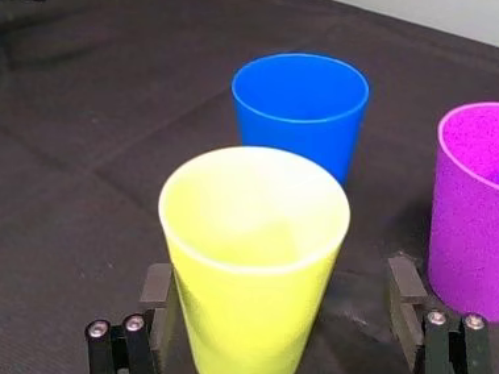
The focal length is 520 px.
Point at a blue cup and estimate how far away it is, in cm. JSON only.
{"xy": [302, 103], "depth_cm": 28.0}
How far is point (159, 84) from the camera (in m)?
0.409
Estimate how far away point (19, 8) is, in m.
0.547
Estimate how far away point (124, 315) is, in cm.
23.3
